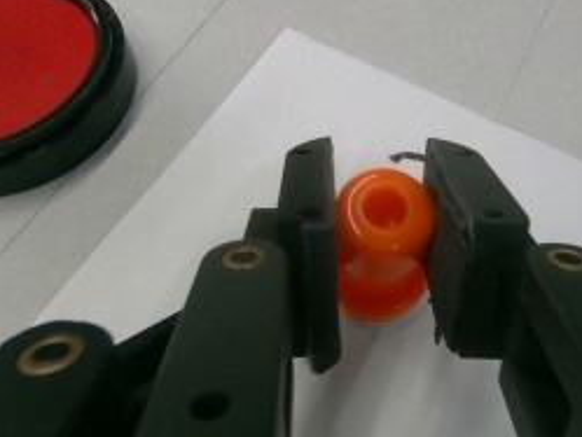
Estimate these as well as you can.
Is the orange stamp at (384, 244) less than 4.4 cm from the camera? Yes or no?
No.
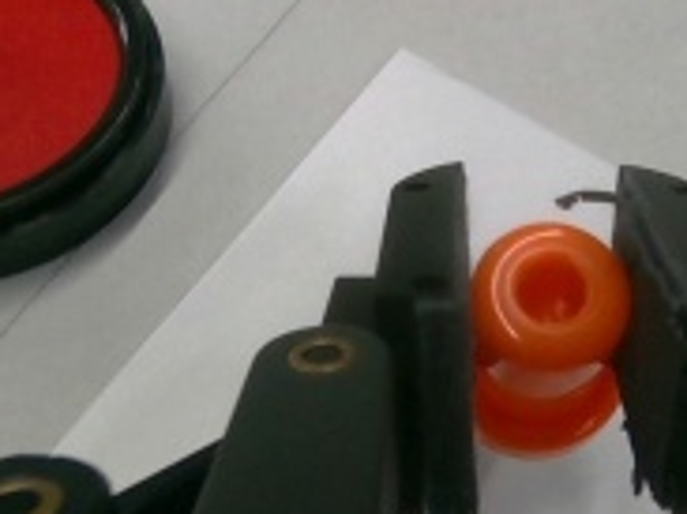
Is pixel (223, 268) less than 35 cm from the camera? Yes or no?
Yes.
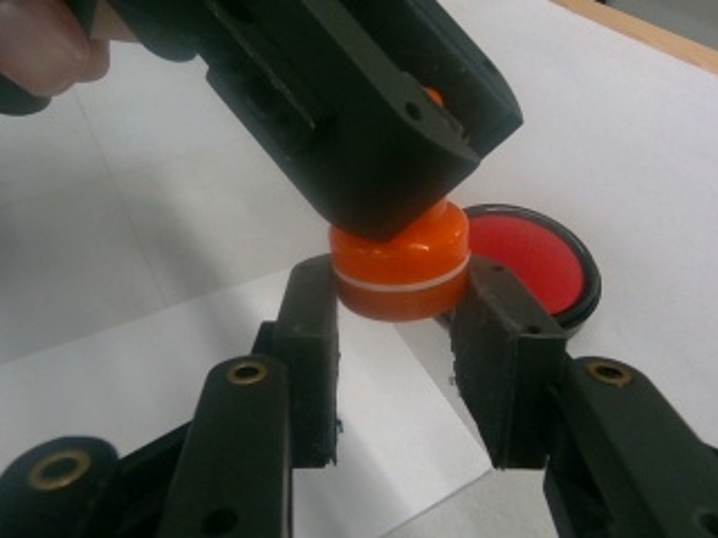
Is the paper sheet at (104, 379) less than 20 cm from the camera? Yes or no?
Yes.
